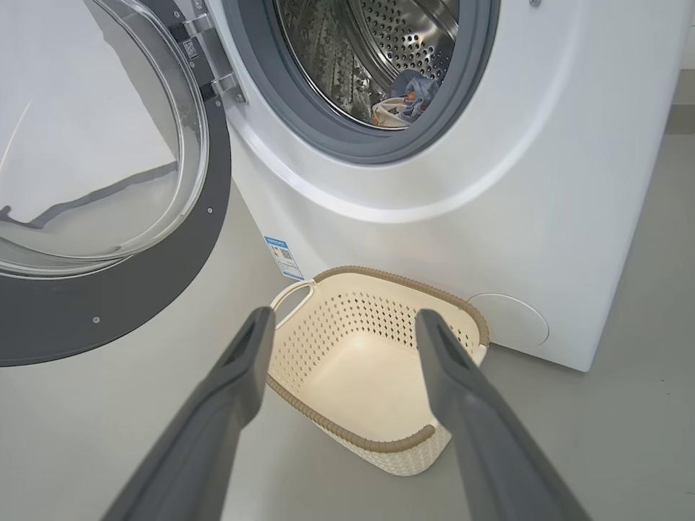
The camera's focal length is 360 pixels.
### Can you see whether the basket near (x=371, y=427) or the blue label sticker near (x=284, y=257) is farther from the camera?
the blue label sticker

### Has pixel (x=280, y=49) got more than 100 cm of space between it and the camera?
no

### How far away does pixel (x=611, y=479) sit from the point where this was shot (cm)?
roughly 36.1 cm

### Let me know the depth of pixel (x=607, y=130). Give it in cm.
roughly 26.7 cm

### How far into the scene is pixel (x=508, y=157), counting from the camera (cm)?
roughly 33.2 cm

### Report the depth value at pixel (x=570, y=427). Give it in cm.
roughly 41.0 cm

